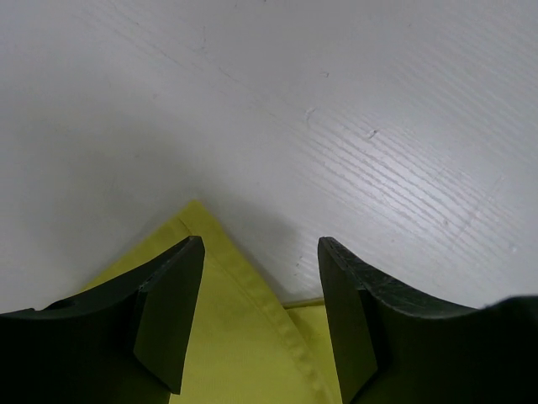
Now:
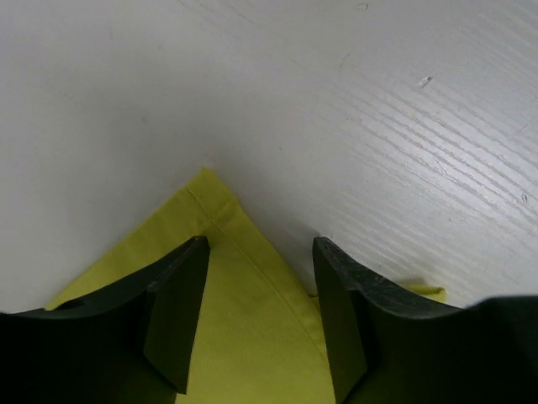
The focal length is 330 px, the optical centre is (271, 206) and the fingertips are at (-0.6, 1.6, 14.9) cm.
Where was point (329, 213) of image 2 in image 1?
[299, 238]
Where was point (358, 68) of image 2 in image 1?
[321, 121]
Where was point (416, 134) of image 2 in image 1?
[366, 173]
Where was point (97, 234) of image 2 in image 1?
[85, 260]
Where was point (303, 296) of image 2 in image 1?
[280, 308]
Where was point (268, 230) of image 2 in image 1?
[248, 253]
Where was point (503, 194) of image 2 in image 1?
[430, 220]
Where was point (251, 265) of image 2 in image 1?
[234, 284]
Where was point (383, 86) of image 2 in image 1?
[341, 136]
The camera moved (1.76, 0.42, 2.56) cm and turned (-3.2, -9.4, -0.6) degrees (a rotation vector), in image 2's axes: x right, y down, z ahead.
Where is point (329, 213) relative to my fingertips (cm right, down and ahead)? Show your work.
In image 1: (299, 238)
Lens distortion: small
Corrected for the turn = (299, 238) rotated by (3.2, 9.4, 0.6) degrees = (354, 221)
Disparity in x = 354 - 329 = 25 px
Pixels from centre = 354 - 271 = 83 px
Depth = (focal length · move right - pixels from centre · move ahead) / disparity = (330 · 1.76 - 83 · 2.56) / 25 = (580.8 - 212.48) / 25 = 368.32 / 25 = 14.7 cm
Right of the camera = (x - centre x) · depth / focal length = (329 - 271) · 14.7 / 330 = 2.6 cm
Down from the camera = (y - centre y) · depth / focal length = (213 - 206) · 14.7 / 330 = 0.3 cm
From the fingertips = (right, down, depth) - fingertips = (2.6, 0.3, 14.7) - (-0.6, 1.6, 14.9) = (3.2, -1.3, -0.2) cm
Between the fingers? maybe
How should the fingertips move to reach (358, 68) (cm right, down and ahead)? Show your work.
In image 1: (321, 121)
Lens distortion: small
Corrected for the turn = (321, 121) rotated by (3.2, 9.4, 0.6) degrees = (381, 98)
Disparity in y = 98 - 68 = 30 px
Pixels from centre = 98 - 206 = -108 px
Depth = (focal length · move down - pixels from centre · move ahead) / disparity = (330 · 0.42 - (-108) · 2.56) / 30 = (138.6 - (-276.48)) / 30 = 415.08 / 30 = 13.8 cm
Right of the camera = (x - centre x) · depth / focal length = (358 - 271) · 13.8 / 330 = 3.6 cm
Down from the camera = (y - centre y) · depth / focal length = (68 - 206) · 13.8 / 330 = -5.8 cm
From the fingertips = (right, down, depth) - fingertips = (3.6, -5.8, 13.8) - (-0.6, 1.6, 14.9) = (4.2, -7.4, -1.1) cm
Between the fingers? no
